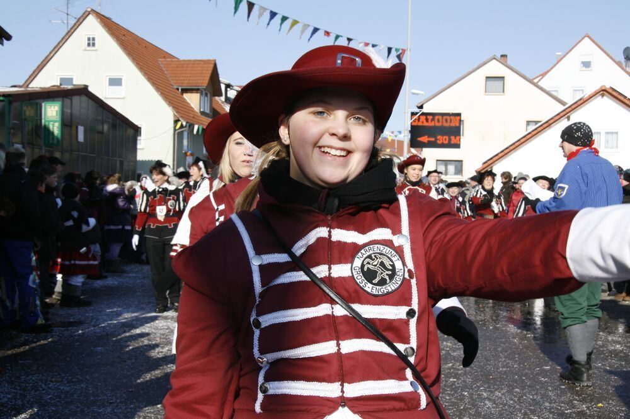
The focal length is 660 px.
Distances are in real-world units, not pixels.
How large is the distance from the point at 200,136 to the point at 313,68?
37.1 meters

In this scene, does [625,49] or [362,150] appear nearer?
[362,150]

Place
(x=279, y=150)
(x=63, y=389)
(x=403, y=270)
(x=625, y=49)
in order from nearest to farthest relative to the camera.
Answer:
1. (x=403, y=270)
2. (x=279, y=150)
3. (x=63, y=389)
4. (x=625, y=49)

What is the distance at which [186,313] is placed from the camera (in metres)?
2.07

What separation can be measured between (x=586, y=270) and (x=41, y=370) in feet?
19.3

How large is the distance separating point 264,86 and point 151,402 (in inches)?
155

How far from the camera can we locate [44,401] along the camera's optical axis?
5.35m

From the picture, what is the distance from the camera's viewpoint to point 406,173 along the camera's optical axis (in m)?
9.72

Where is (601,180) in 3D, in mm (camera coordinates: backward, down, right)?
(-6312, -273, 2731)

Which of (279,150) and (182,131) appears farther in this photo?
(182,131)

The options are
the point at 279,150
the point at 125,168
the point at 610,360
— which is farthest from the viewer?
the point at 125,168

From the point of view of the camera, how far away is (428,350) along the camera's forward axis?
1.94m

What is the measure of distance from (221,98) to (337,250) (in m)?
46.5

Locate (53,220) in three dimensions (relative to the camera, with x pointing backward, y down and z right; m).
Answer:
(-7.84, 0.13, -3.09)

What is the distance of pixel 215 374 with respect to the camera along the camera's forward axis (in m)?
2.01

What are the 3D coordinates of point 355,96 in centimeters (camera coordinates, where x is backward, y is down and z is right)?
(-217, -37, 13)

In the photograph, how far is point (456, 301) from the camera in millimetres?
2104

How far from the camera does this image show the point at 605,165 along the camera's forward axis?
637 centimetres

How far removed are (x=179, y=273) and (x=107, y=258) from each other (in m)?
12.3

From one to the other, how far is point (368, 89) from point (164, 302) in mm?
7680

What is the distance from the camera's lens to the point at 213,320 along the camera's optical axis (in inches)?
80.4

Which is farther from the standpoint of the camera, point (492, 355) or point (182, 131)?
point (182, 131)

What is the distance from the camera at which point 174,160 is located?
3316cm
